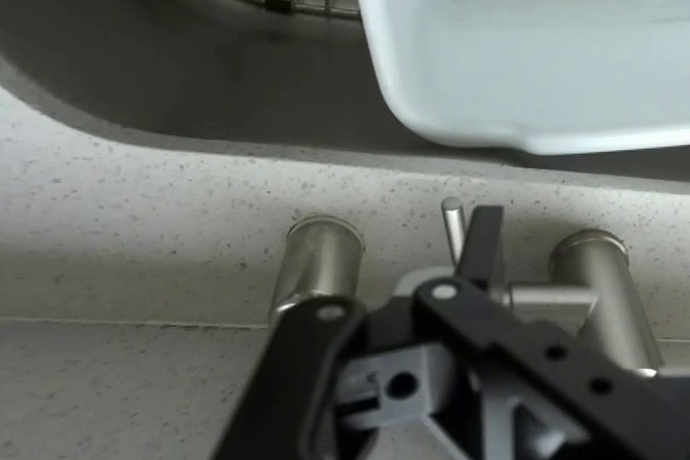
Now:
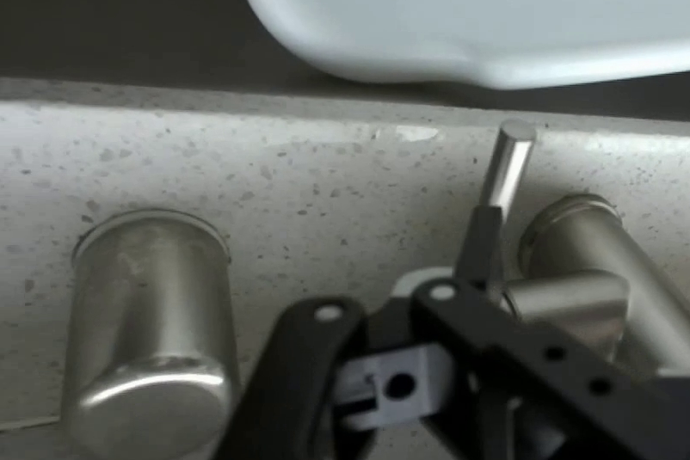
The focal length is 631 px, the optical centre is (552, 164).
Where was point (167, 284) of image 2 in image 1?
[324, 257]
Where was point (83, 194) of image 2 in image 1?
[293, 205]
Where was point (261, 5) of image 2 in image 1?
[391, 102]
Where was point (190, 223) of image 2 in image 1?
[343, 226]
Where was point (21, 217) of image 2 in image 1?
[265, 214]
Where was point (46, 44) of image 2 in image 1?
[286, 122]
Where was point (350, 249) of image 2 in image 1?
[433, 251]
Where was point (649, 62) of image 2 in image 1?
[651, 138]
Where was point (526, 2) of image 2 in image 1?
[573, 91]
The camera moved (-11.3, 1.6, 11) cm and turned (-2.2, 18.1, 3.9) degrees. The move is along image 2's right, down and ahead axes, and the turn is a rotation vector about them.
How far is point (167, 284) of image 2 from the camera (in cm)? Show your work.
Match in image 1: (324, 257)
Lens distortion: small
Corrected for the turn = (324, 257) rotated by (2.2, -18.1, -3.9) degrees = (70, 273)
Parallax in x = 70 - 167 = -97 px
Pixels from centre = 70 - 552 = -482 px
Depth = (focal length * move right - pixels from centre * move ahead) / parallax = (631 * (-11.3) - (-482) * 11) / (-97) = (-7130.3 - (-5302)) / (-97) = -1828.3 / (-97) = 18.8 cm
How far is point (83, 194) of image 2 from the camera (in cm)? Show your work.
Match in image 1: (293, 205)
Lens distortion: small
Corrected for the turn = (293, 205) rotated by (2.2, -18.1, -3.9) degrees = (20, 216)
Parallax in x = 20 - 83 = -63 px
Pixels from centre = 20 - 552 = -532 px
Depth = (focal length * move right - pixels from centre * move ahead) / parallax = (631 * (-11.3) - (-532) * 11) / (-63) = (-7130.3 - (-5852)) / (-63) = -1278.3 / (-63) = 20.3 cm
